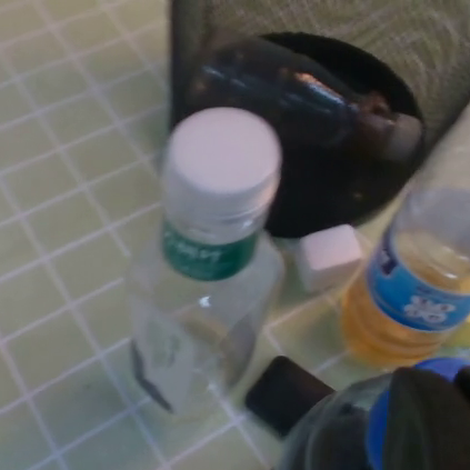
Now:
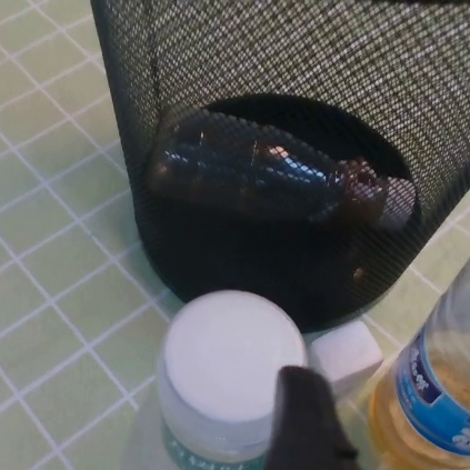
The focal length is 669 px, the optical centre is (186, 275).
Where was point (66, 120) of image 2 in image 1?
[122, 38]
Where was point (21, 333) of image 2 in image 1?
[56, 207]
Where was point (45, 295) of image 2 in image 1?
[78, 180]
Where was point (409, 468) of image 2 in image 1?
[370, 351]
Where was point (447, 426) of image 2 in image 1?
[400, 295]
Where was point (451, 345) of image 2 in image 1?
[411, 223]
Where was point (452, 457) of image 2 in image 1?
[404, 334]
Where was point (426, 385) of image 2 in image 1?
[387, 259]
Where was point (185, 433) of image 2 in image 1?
[176, 211]
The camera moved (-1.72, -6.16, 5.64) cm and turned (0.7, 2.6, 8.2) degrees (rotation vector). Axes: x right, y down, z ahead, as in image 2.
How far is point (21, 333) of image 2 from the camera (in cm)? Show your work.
Same point in image 1: (56, 207)
Lens distortion: small
Corrected for the turn = (56, 207) rotated by (-0.7, -2.6, -8.2) degrees = (17, 236)
Disparity in y = 236 - 333 = -97 px
Pixels from centre = 236 - 275 = -39 px
Depth = (focal length × move down - pixels from centre × move ahead) / disparity = (669 × (-6.16) - (-39) × 5.64) / (-97) = (-4121.04 - (-219.96)) / (-97) = -3901.08 / (-97) = 40.2 cm
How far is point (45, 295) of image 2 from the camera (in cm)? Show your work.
Same point in image 1: (78, 180)
Lens distortion: small
Corrected for the turn = (78, 180) rotated by (-0.7, -2.6, -8.2) degrees = (35, 206)
Disparity in y = 206 - 295 = -89 px
Pixels from centre = 206 - 275 = -69 px
Depth = (focal length × move down - pixels from centre × move ahead) / disparity = (669 × (-6.16) - (-69) × 5.64) / (-89) = (-4121.04 - (-389.16)) / (-89) = -3731.88 / (-89) = 41.9 cm
